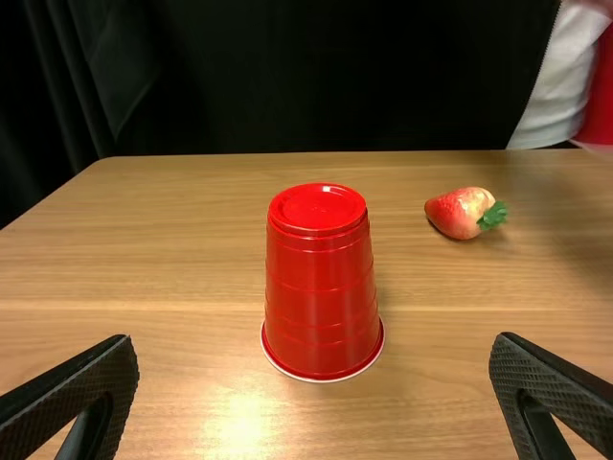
Using depth, how far is the surface at 458,254 from the surface at 597,115? Answer: 0.435 m
I want to know how far the surface at 358,153 is from the camera. Answer: 0.600 m
I'd like the distance from the camera to the surface at 458,254. Answer: 0.369 m
